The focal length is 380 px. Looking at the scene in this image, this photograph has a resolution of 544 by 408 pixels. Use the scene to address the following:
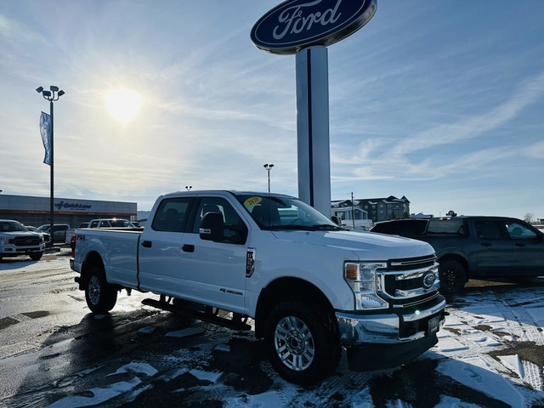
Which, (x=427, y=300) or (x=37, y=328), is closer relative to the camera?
(x=427, y=300)

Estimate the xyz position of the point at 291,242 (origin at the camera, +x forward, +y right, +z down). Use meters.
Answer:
(3.90, 0.21, 0.40)

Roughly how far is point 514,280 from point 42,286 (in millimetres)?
12083

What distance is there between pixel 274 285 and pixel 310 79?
9.09 m

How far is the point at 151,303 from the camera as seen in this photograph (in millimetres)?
5590

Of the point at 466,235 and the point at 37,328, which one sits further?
the point at 466,235

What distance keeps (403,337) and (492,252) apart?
6.17 m

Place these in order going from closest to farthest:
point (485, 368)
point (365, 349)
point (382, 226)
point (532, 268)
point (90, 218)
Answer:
point (365, 349) → point (485, 368) → point (532, 268) → point (382, 226) → point (90, 218)

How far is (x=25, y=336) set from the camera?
18.0ft

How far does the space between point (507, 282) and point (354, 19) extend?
831 cm

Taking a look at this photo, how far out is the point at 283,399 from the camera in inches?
136

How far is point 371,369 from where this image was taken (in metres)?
3.37

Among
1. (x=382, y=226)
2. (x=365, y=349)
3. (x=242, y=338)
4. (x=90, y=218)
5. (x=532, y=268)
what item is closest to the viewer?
(x=365, y=349)

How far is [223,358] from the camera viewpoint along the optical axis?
4.52 m

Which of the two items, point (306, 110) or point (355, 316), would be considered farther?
point (306, 110)

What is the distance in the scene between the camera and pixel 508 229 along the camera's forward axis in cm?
859

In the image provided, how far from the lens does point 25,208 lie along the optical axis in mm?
46688

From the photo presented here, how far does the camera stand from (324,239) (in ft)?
12.6

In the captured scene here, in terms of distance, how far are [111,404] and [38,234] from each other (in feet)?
52.2

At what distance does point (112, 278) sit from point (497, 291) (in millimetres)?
7939

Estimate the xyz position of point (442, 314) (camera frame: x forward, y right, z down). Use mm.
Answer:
(3949, 1775, 1146)

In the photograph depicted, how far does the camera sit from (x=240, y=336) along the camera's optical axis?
5.45m

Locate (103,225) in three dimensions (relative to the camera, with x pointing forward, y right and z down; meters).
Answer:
(20.31, -9.04, 1.16)
